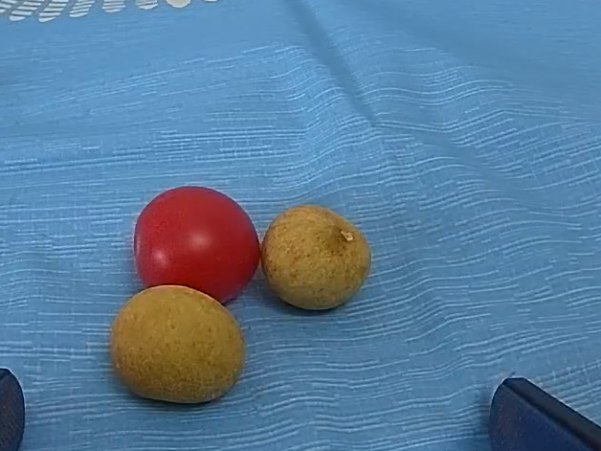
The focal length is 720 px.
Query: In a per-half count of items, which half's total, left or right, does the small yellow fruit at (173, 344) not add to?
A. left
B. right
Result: B
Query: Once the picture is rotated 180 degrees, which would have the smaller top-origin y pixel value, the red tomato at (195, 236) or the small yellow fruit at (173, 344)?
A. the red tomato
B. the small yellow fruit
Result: B
